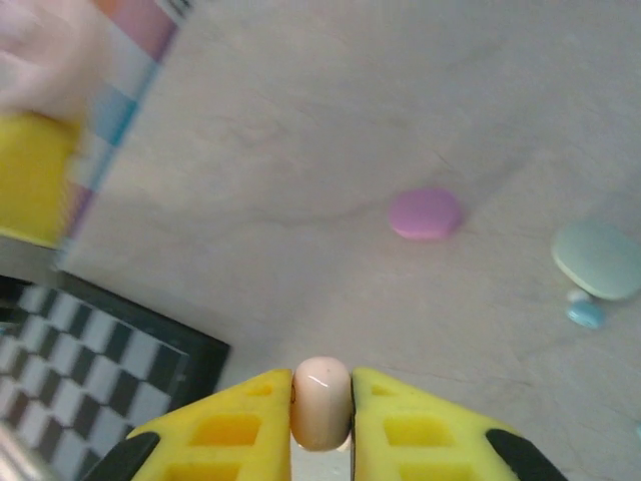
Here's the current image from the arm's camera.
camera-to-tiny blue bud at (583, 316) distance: 0.266m
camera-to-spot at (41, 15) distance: 0.098m
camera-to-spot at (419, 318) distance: 0.326m
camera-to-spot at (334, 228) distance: 0.394m
